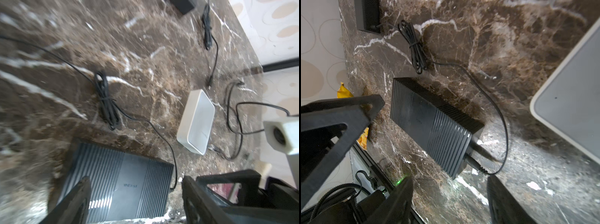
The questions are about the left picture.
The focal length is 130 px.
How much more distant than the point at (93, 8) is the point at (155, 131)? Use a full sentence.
Seen from the camera, the point at (155, 131) lies further off than the point at (93, 8) by about 6.4 cm.
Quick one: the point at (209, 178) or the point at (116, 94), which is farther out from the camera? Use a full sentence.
Of the two, the point at (116, 94) and the point at (209, 178), the farther is the point at (209, 178).
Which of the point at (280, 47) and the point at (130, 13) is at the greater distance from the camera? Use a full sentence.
Of the point at (280, 47) and the point at (130, 13), the one with the larger depth is the point at (280, 47).
